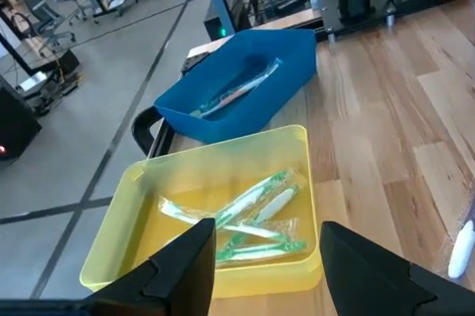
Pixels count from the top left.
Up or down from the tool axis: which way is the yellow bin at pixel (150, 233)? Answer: Down.
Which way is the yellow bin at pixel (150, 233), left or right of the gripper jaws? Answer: Left.
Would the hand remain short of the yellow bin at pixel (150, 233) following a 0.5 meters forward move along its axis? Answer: Nope.
